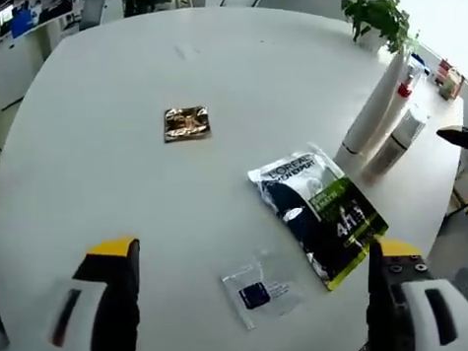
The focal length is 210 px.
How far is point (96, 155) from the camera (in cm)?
22.4
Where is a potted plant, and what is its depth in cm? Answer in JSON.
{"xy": [379, 23], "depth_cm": 64.9}
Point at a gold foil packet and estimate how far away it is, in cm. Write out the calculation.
Pixel: (185, 123)
Opposite edges: (165, 126), (208, 120)
Size in the image = √((208 - 165)² + (126 - 120)²) = 43 px
True size ≈ 6.2 cm
Distance from the camera = focal length × true size / size in the image = 210 × 6.2 / 43 = 30.3 cm
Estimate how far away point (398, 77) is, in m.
0.16
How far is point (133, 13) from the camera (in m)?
2.27
